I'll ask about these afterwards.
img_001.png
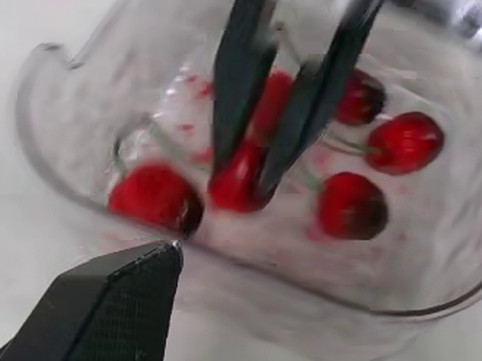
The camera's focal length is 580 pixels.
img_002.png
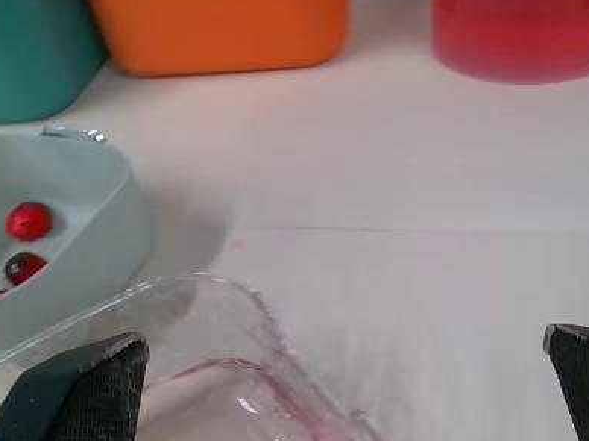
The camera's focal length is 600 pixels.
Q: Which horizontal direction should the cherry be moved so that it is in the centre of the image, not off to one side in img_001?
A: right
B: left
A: B
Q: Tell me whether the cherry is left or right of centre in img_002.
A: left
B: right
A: A
